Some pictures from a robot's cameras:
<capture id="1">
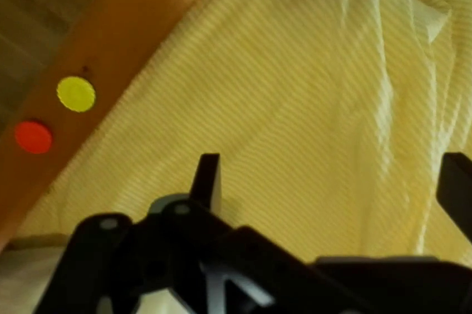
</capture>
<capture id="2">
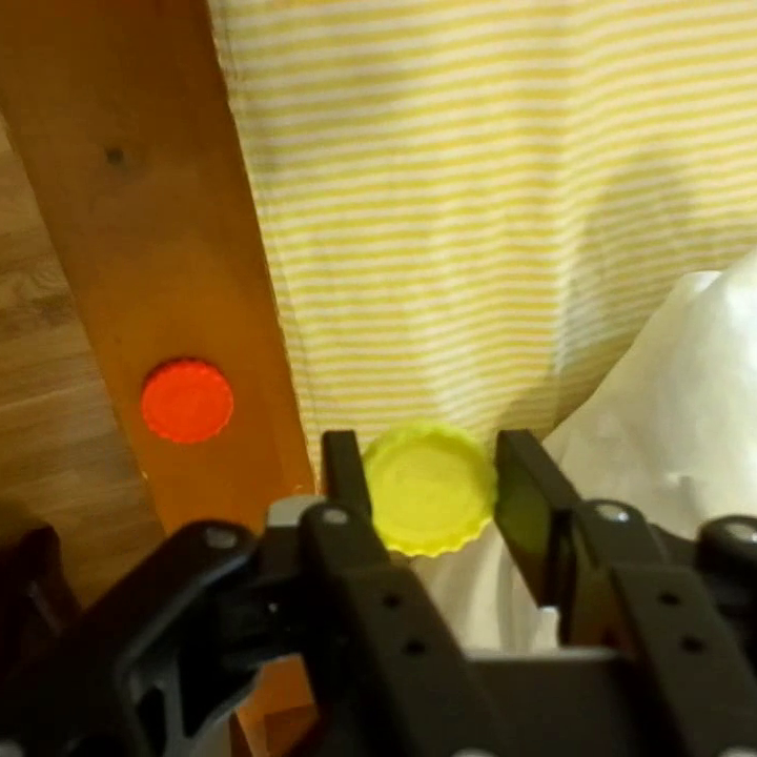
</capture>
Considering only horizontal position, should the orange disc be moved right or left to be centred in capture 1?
right
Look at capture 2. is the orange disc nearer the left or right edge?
left
